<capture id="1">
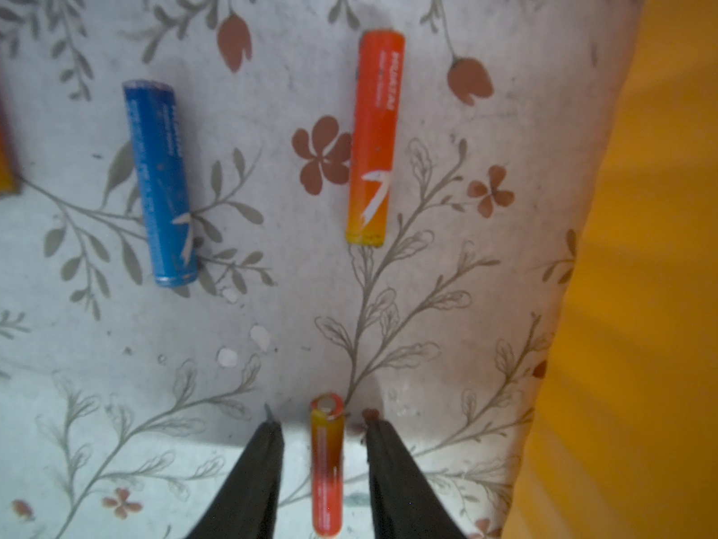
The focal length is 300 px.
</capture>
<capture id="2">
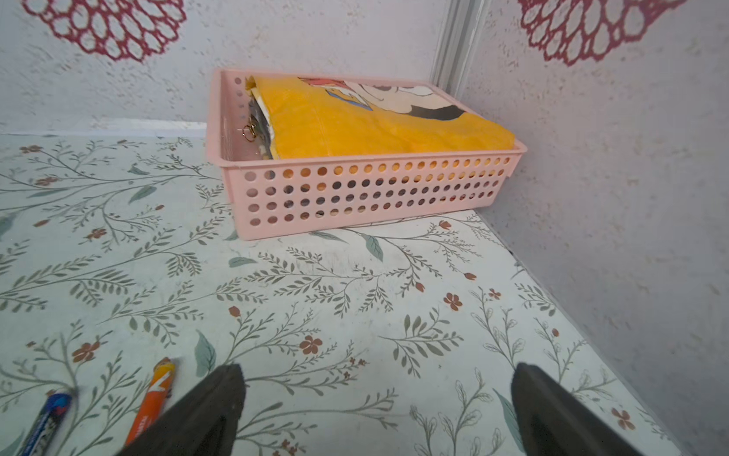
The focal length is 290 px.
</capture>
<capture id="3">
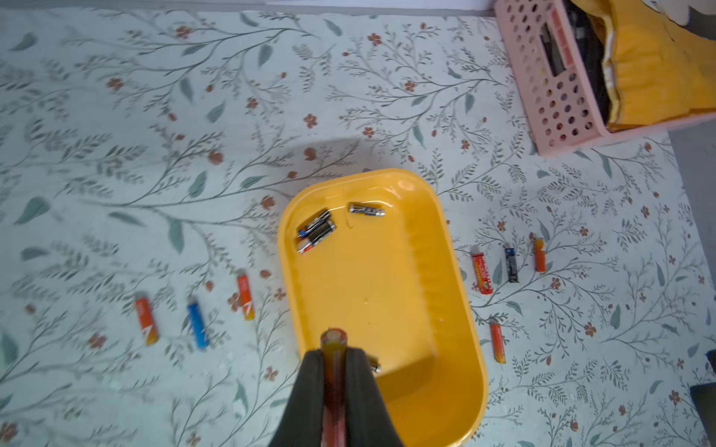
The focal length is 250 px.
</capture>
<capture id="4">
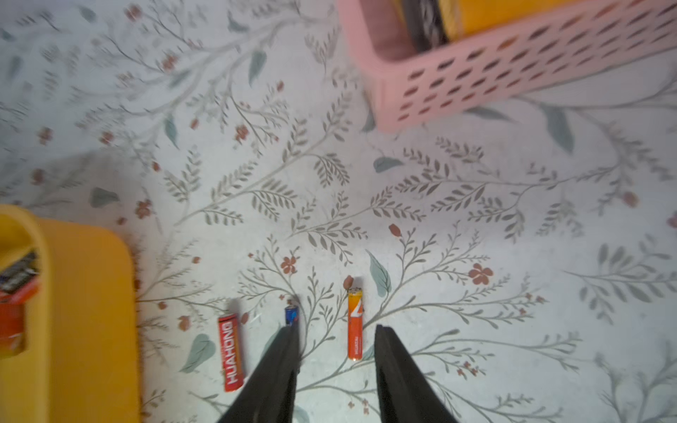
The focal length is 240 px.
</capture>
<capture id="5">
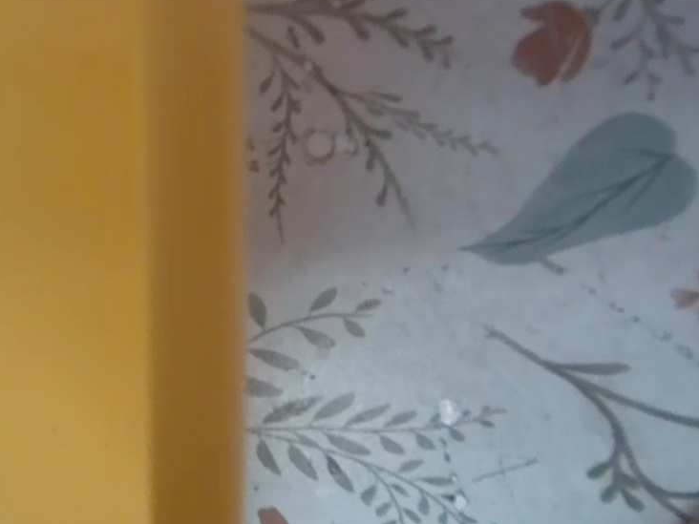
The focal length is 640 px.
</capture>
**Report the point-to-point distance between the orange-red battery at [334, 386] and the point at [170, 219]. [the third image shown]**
Around 10.0 inches.

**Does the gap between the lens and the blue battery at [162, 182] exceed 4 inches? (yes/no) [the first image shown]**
No.

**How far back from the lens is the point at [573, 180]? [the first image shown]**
Around 3.3 inches.

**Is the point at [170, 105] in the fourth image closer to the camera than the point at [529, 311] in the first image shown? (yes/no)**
No.

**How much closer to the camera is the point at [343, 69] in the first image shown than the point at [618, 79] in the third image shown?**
9.1 inches.

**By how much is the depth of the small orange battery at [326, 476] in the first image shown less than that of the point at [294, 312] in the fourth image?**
3.3 inches.

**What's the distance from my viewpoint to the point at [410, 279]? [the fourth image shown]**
Around 6.8 inches.

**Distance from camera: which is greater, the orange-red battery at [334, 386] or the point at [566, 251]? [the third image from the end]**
The point at [566, 251].

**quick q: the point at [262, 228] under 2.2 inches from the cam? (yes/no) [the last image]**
No.

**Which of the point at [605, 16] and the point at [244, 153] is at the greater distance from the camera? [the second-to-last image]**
The point at [244, 153].

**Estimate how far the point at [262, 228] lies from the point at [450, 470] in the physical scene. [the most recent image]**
Around 2.4 inches.

